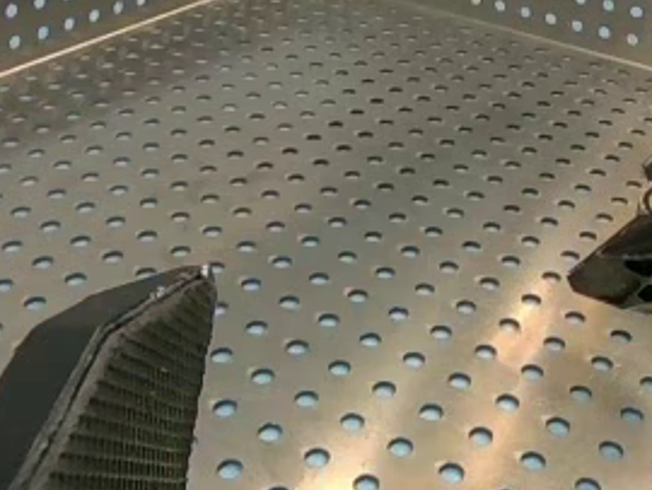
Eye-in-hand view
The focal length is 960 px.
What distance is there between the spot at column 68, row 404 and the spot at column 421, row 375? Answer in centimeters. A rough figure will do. 20 cm
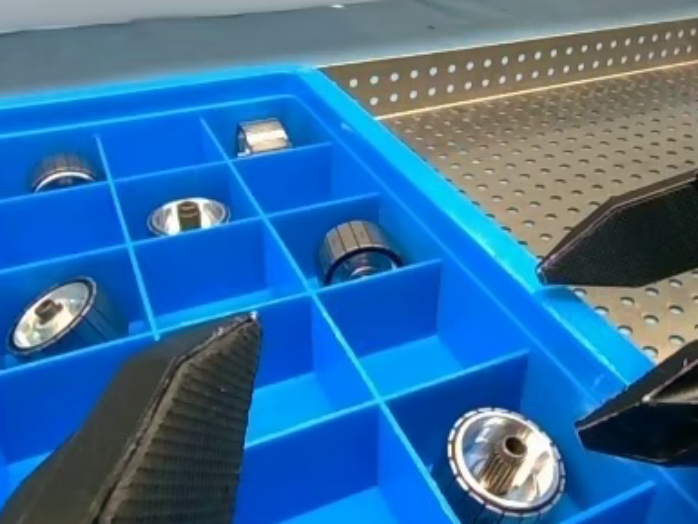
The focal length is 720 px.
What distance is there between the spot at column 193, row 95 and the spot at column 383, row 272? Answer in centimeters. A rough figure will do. 16 cm
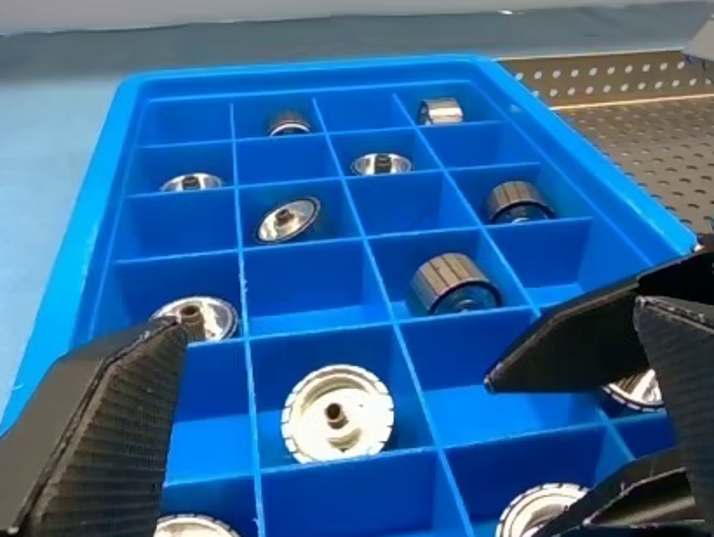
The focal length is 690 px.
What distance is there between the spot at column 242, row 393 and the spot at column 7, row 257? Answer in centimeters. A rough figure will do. 18 cm
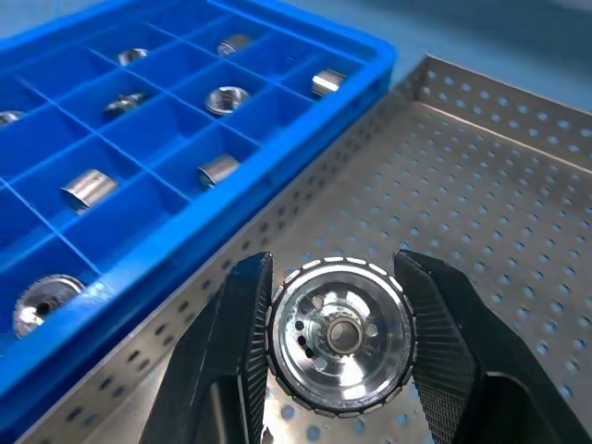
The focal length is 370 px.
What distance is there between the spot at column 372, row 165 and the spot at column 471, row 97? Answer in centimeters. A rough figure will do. 11 cm
